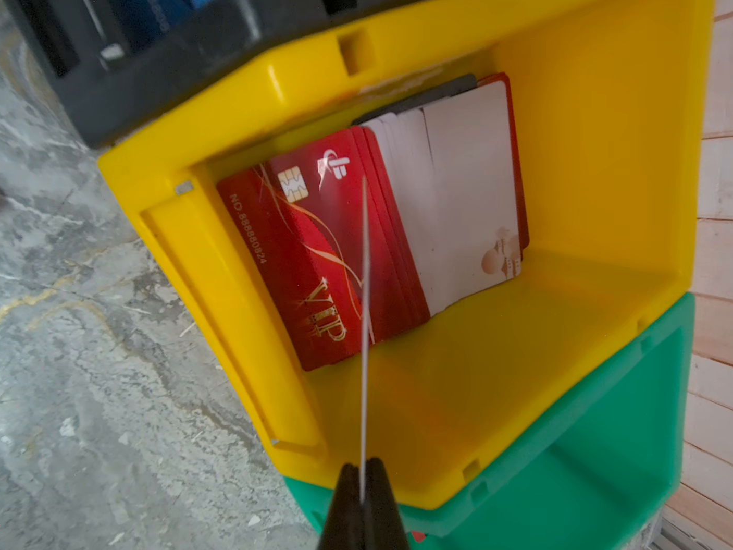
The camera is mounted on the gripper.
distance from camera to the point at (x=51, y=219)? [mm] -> 113 millimetres
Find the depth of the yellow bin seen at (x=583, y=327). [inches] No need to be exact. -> 5 inches
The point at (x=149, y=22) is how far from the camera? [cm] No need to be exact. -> 10 centimetres
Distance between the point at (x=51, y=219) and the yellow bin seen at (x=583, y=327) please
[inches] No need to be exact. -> 8 inches
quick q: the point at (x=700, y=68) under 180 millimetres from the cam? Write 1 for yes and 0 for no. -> 1
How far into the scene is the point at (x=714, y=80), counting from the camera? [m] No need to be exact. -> 0.27 metres
